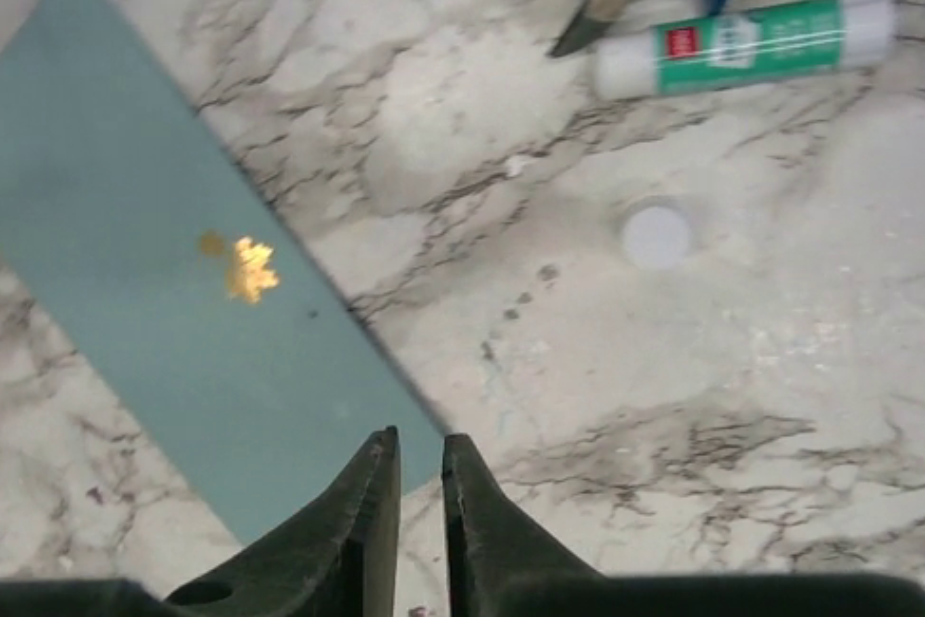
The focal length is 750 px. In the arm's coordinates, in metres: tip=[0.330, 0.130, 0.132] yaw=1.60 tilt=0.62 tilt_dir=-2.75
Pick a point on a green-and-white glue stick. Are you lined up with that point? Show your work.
Green-and-white glue stick: pixel (827, 35)
Spot straight below the gripper: (519, 313)
Offset right in the picture ≈ 0.086 m
Offset up in the picture ≈ 0.085 m
Picture right, in the arm's axes = (cos(yaw), sin(yaw)) = (cos(1.60), sin(1.60)) = (-0.029, 1.000)
Picture up, in the arm's axes = (-sin(yaw), cos(yaw)) = (-1.000, -0.029)
Move = offset right × picture right + offset up × picture up = 0.086 × (-0.029, 1.000) + 0.085 × (-1.000, -0.029) = (-0.087, 0.084) m
Goal = tip + move = (0.330, 0.130) + (-0.087, 0.084) = (0.243, 0.214) m
Length of the move = √((-0.087)² + 0.084²) = 0.121 m
Lined up (within 0.02 m)? 0.121 ≥ 0.02, so no
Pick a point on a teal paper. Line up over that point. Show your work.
Teal paper: pixel (75, 154)
Spot straight below the gripper: (519, 313)
Offset right in the picture ≈ -0.167 m
Offset up in the picture ≈ 0.057 m
Picture right, in the arm's axes = (cos(yaw), sin(yaw)) = (cos(1.60), sin(1.60)) = (-0.029, 1.000)
Picture up, in the arm's axes = (-sin(yaw), cos(yaw)) = (-1.000, -0.029)
Move = offset right × picture right + offset up × picture up = -0.167 × (-0.029, 1.000) + 0.057 × (-1.000, -0.029) = (-0.052, -0.169) m
Goal = tip + move = (0.330, 0.130) + (-0.052, -0.169) = (0.278, -0.039) m
Length of the move = √((-0.052)² + (-0.169)²) = 0.177 m
Lined up before moving (within 0.02 m)? 0.177 ≥ 0.02, so no
